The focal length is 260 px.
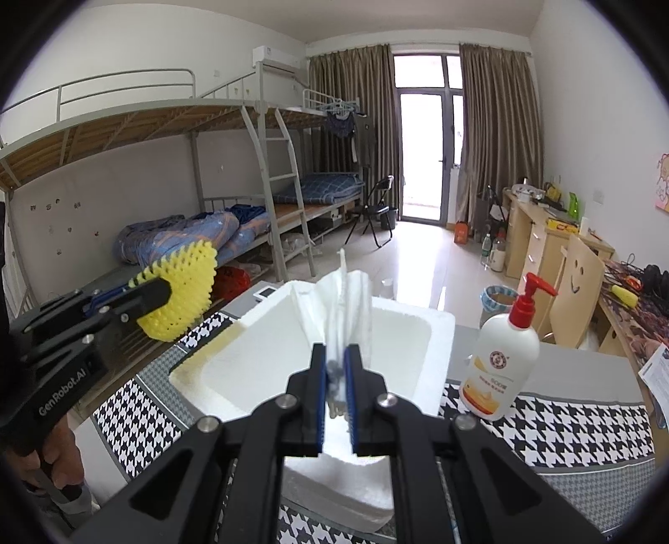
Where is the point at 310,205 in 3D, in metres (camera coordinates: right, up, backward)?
(-0.281, 0.903, -2.807)

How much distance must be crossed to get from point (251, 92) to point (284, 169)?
4.021 ft

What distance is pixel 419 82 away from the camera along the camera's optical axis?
2539 mm

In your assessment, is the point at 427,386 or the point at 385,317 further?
the point at 385,317

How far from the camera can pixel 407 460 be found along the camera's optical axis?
4.9 cm

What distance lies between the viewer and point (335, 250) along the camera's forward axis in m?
2.666

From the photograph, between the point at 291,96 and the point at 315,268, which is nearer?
the point at 315,268

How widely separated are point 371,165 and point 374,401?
361.7 centimetres

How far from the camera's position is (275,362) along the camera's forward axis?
0.783ft

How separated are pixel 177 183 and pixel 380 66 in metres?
2.958

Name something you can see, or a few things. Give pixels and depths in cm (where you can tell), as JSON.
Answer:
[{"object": "red nozzle", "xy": [522, 311], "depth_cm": 19.6}, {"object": "open white foam box", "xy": [418, 335], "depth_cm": 21.1}, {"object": "black-and-white houndstooth cloth", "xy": [556, 426]}, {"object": "yellow nubbed foam mesh sheet", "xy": [183, 293]}]

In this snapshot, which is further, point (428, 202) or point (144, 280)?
point (428, 202)

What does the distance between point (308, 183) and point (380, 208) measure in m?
1.078

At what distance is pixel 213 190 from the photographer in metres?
2.364

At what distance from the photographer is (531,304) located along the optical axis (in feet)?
0.628

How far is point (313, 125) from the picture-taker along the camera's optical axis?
299.0 centimetres

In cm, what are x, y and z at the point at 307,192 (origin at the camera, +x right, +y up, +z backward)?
(-34.9, 115.2, -302.1)

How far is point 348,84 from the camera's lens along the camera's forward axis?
9.187 ft
